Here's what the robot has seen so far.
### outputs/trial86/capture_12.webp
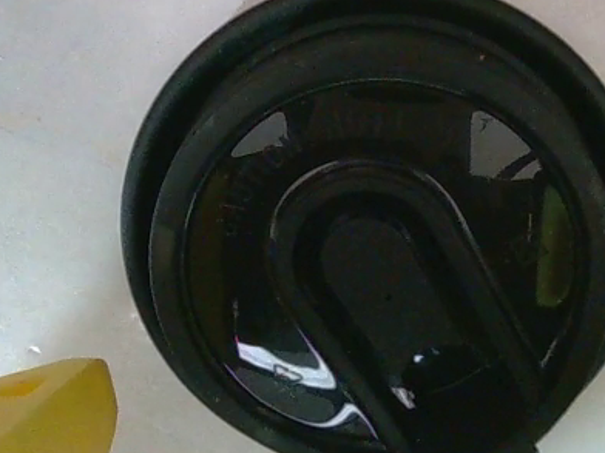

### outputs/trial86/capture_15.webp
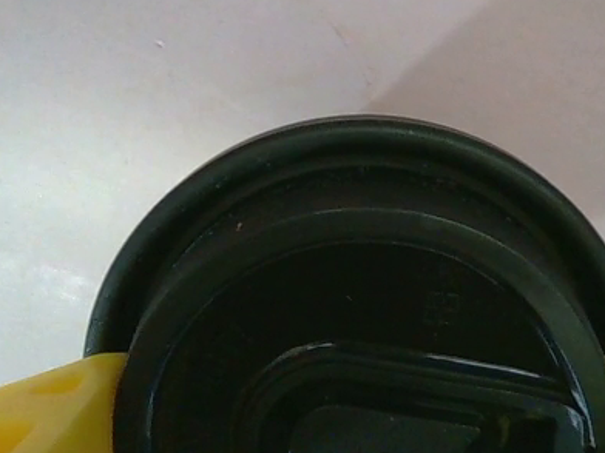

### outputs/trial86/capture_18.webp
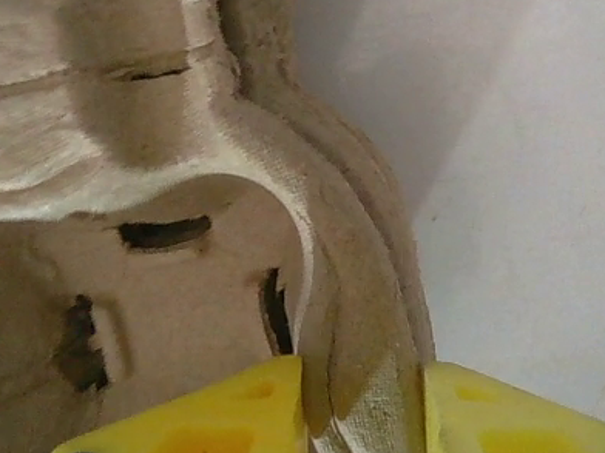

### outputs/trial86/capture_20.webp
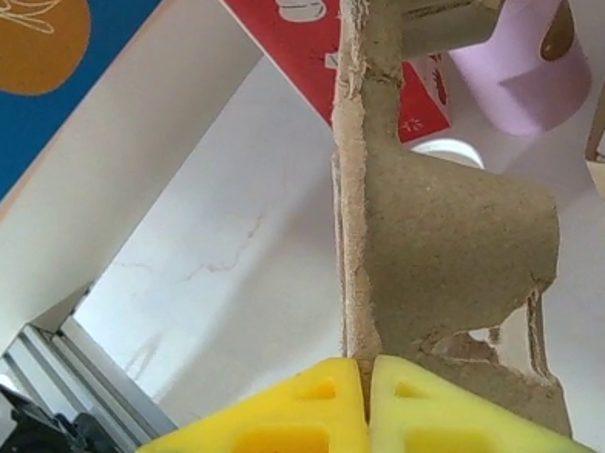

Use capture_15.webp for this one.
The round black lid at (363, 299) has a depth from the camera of 3.2 in.
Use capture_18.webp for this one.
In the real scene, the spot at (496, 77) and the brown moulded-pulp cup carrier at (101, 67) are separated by 4.3 in, point to point.
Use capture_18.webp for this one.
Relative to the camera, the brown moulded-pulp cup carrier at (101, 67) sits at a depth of 3.5 in.
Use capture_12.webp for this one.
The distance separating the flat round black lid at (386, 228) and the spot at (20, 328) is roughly 3.1 in.
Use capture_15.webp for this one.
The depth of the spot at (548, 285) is 3.0 in.
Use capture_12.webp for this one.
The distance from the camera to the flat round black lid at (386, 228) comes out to 3.5 in.
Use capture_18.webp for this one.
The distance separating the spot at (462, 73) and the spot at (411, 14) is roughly 0.8 in.
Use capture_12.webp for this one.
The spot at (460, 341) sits 3.7 in from the camera.
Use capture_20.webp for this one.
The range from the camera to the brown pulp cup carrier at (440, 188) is 4.3 in.
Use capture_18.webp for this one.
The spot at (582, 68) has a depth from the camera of 6.2 in.
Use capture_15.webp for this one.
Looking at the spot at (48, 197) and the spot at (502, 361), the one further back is the spot at (48, 197).
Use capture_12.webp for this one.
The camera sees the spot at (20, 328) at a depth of 4.9 in.
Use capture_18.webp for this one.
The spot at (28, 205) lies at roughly 3.8 in from the camera.
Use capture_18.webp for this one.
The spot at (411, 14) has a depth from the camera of 6.3 in.
